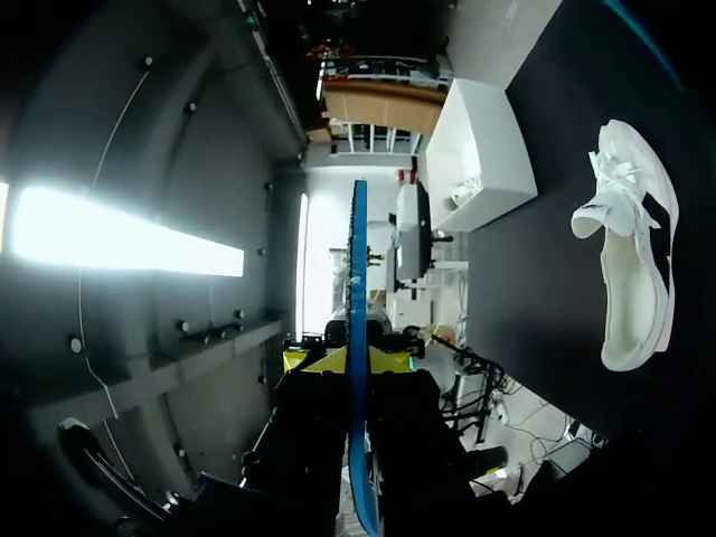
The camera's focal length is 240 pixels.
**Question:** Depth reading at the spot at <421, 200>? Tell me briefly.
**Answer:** 5.4 ft, roughly.

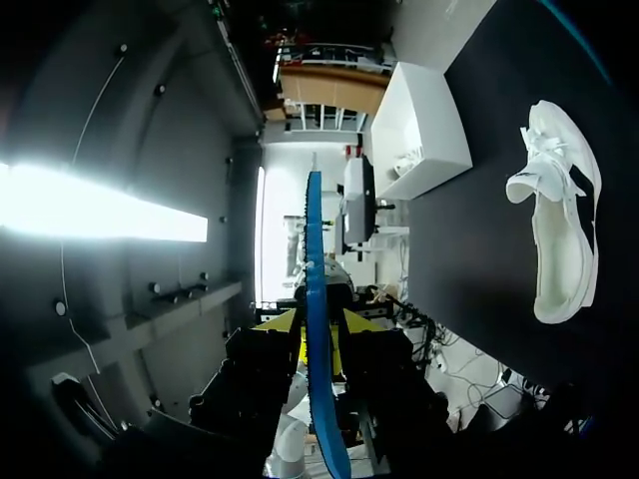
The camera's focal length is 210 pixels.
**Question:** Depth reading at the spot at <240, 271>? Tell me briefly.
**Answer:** 15.8 ft, roughly.

